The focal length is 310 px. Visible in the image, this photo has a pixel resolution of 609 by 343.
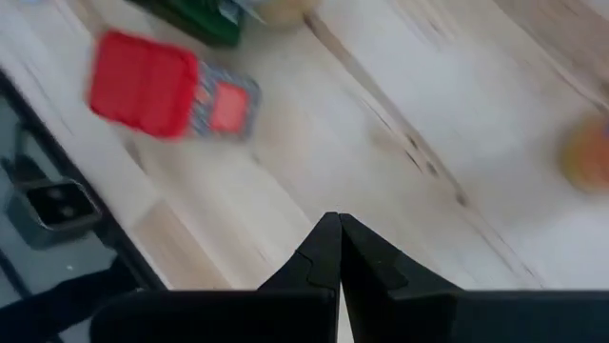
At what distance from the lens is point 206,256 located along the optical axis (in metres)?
0.250

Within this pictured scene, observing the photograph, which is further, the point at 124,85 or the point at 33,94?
the point at 33,94

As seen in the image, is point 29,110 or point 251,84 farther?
point 29,110

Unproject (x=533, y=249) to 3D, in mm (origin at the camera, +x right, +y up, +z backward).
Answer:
(136, -46, -187)

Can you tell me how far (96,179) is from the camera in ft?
0.899

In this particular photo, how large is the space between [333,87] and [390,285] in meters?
0.172

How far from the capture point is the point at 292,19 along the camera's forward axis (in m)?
0.216

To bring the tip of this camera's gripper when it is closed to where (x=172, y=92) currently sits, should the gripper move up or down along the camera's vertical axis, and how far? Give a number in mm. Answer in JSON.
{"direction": "up", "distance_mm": 58}

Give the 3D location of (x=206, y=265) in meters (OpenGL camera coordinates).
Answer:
(-0.085, -0.075, -0.250)

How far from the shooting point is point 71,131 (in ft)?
0.912

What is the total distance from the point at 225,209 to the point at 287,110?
91 mm

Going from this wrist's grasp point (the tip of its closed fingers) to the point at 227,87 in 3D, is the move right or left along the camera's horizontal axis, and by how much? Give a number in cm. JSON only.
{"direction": "left", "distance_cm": 5.9}

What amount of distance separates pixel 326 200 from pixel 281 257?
0.057 metres

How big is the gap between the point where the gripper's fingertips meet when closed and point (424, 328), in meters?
0.066

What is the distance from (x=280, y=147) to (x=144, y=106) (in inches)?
3.73

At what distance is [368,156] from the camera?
0.209 meters

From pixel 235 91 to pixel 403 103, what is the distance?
10.7cm

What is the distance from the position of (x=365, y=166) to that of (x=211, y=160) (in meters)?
0.119

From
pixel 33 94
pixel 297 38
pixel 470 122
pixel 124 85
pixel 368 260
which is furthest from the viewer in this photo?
pixel 33 94

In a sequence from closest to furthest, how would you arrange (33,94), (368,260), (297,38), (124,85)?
(368,260), (124,85), (297,38), (33,94)

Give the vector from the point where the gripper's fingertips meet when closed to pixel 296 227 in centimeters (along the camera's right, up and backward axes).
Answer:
(-2.1, -2.1, -11.8)

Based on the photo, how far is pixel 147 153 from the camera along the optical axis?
257 mm

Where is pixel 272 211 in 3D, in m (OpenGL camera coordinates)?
(-0.029, -0.029, -0.231)

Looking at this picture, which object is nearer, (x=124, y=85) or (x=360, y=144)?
(x=124, y=85)

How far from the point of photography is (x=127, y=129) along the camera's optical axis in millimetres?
261

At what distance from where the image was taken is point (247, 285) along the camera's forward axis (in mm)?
241

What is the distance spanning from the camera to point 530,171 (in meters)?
0.184
